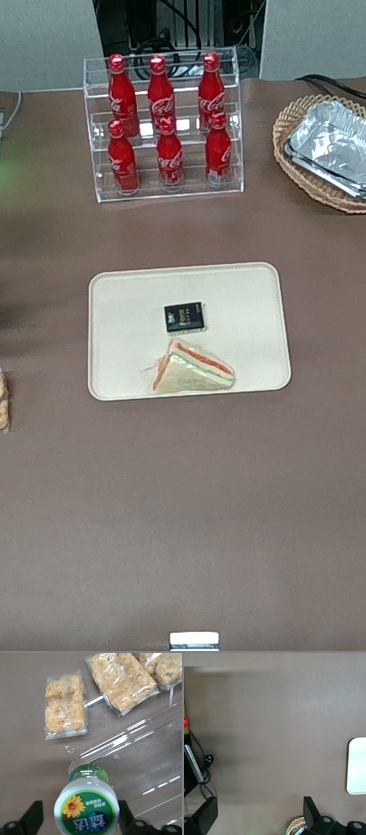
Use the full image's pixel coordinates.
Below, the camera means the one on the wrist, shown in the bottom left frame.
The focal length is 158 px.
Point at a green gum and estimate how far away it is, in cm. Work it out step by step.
Pixel: (86, 809)
Edges: (62, 790), (117, 821)
Apparent span = sqrt((117 - 62)**2 + (821 - 790)**2) = 63 px
True span ~ 5.4 cm
Distance = focal length * true span / apparent span = 158 * 5.4 / 63 = 13.5 cm
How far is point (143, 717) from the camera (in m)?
0.285
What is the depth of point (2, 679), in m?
0.284
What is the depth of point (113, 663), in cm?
24.7
